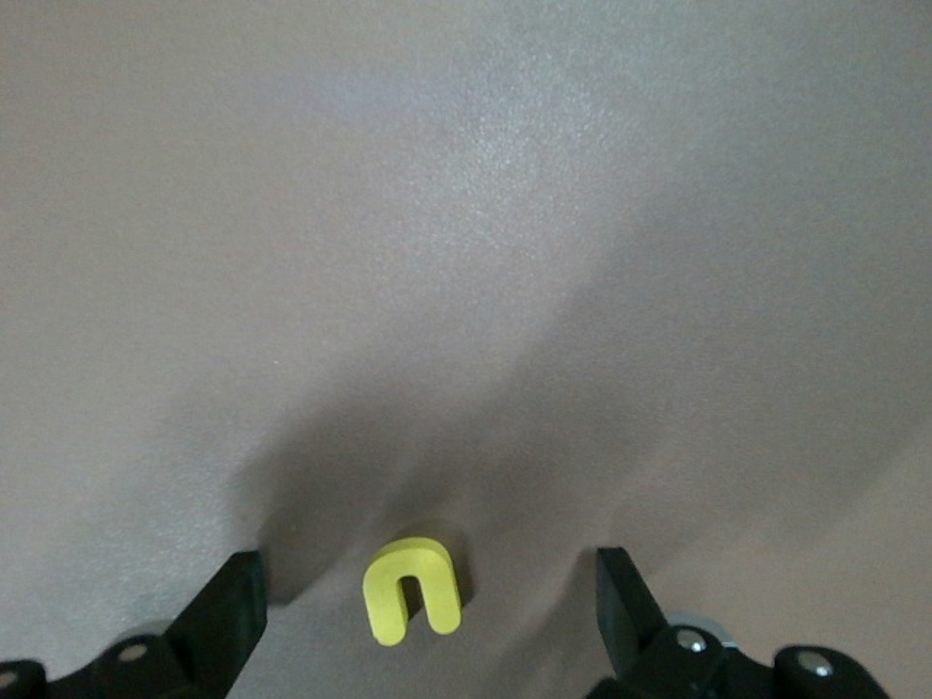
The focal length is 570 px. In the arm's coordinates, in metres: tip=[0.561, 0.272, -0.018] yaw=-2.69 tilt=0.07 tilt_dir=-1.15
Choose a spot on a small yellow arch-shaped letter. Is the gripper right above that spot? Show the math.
Small yellow arch-shaped letter: at (415, 559)
Going straight down, the gripper lands at: (432, 556)
Gap right in the image ≈ -0.002 m
Gap up in the image ≈ 0.009 m
Image right, in the arm's axes = (cos(yaw), sin(yaw)) = (cos(-2.69), sin(-2.69)) = (-0.900, -0.436)
Image up, in the arm's axes = (-sin(yaw), cos(yaw)) = (0.436, -0.900)
Move = gap right × image right + gap up × image up = -0.002 × (-0.900, -0.436) + 0.009 × (0.436, -0.900) = (0.006, -0.007) m
New position = tip + move = (0.561, 0.272) + (0.006, -0.007) = (0.567, 0.265) m
Distance to move = √(0.006² + (-0.007)²) = 0.009 m
Lined up (within 0.02 m)? 0.009 < 0.02, so yes
